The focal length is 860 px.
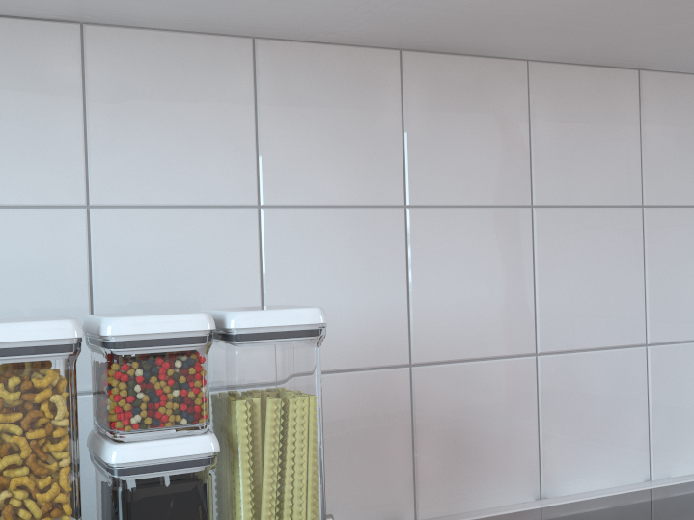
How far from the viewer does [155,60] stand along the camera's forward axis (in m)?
0.88

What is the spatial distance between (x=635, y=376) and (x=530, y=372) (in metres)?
0.18

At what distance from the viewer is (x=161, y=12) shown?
2.72 feet

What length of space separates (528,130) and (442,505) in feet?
1.56

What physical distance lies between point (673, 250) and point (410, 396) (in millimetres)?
457

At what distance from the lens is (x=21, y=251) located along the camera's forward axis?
807mm

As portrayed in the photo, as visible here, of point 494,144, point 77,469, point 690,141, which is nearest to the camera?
point 77,469

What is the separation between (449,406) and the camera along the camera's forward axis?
40.9 inches

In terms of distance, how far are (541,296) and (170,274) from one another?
49cm

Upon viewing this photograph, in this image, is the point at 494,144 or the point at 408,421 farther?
the point at 494,144

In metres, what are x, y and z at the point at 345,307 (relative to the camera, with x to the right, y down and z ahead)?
(0.00, 0.05, 0.98)

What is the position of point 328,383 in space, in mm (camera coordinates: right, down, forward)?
(-21, 139, 964)

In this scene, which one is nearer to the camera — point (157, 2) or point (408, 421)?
point (157, 2)

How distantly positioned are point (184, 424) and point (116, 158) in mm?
319

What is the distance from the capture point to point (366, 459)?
984 millimetres

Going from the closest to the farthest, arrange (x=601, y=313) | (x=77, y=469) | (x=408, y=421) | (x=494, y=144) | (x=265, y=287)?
(x=77, y=469), (x=265, y=287), (x=408, y=421), (x=494, y=144), (x=601, y=313)

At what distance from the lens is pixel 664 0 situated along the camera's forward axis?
35.2 inches

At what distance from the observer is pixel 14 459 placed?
604 millimetres

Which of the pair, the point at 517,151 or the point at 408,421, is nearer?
the point at 408,421

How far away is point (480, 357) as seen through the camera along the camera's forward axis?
1064 mm

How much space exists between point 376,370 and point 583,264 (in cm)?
33

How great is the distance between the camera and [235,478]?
2.28ft

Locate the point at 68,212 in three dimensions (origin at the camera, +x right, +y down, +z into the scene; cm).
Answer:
(-28, -5, 83)
